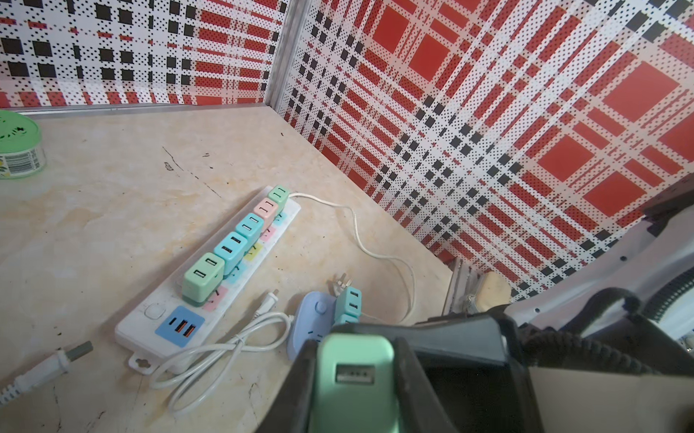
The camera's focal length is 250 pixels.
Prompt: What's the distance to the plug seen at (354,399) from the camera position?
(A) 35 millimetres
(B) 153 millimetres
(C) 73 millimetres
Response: C

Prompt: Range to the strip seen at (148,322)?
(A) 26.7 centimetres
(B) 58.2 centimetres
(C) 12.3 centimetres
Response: A

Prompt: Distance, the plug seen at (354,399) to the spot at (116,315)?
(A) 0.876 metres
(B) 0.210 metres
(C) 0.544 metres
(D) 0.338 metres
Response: D

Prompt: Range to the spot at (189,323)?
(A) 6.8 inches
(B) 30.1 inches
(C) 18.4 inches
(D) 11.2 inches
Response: D

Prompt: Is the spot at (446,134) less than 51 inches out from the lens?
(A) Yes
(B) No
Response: A

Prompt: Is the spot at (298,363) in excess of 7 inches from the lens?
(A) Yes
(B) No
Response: B

